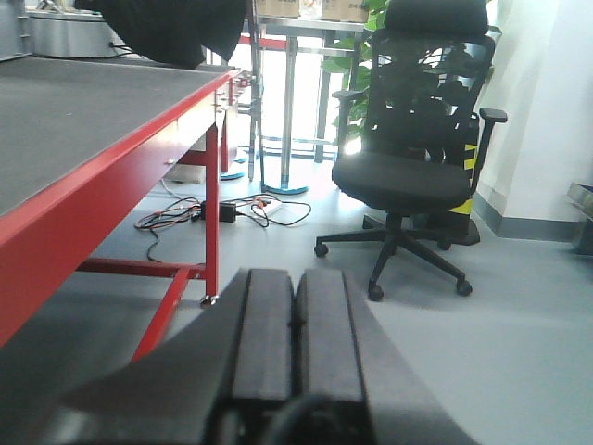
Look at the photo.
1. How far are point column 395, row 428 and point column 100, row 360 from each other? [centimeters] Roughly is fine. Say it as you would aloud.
One hundred forty-four centimetres
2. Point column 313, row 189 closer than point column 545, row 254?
No
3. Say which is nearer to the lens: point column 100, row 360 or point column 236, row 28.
Point column 100, row 360
